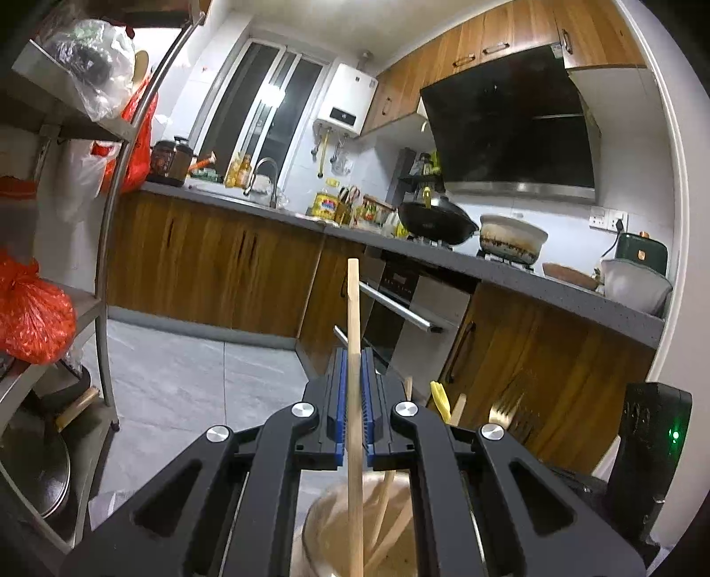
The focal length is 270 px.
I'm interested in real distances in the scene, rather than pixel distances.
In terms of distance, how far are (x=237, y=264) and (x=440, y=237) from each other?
1007 millimetres

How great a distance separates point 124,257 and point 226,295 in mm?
634

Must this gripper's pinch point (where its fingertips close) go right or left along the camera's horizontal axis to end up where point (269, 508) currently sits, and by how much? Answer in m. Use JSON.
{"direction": "left", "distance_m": 0.017}

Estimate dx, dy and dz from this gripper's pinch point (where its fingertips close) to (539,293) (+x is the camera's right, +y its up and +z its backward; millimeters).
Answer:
(334, 32, -271)

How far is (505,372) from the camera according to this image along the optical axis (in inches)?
18.14

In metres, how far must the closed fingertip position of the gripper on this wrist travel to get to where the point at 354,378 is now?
0.020

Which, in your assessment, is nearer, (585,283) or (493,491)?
(493,491)

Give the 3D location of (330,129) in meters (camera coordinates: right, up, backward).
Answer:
(-0.156, 1.213, -1.792)

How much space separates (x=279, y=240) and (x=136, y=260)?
0.806 m

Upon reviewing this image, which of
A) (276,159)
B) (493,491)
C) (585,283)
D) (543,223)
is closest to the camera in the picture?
(493,491)

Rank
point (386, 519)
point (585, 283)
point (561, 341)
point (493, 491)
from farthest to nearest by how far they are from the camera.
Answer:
1. point (585, 283)
2. point (561, 341)
3. point (386, 519)
4. point (493, 491)

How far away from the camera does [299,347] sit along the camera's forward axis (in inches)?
61.90

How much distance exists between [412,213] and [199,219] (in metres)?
1.021

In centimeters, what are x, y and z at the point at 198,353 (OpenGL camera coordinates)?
(-78.4, -32.0, -122.0)

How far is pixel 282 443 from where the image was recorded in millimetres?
65

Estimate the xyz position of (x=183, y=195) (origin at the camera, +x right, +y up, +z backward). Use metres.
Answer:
(-0.834, 0.478, -1.114)

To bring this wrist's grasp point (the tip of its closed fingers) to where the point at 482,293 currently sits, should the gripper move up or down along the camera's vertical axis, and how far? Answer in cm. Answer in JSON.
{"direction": "up", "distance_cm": 3.1}

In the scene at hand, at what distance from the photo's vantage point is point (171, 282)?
1.208 metres

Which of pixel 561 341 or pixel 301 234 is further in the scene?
pixel 301 234

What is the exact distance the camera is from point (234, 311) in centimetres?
140.2

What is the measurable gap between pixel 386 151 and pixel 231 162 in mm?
1135

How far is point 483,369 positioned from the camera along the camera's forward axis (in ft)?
1.665

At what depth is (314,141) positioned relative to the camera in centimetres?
181.0

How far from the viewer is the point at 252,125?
1709mm

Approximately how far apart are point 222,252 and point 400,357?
103.8cm

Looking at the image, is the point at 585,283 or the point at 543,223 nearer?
the point at 585,283

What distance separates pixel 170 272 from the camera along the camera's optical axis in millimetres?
1194
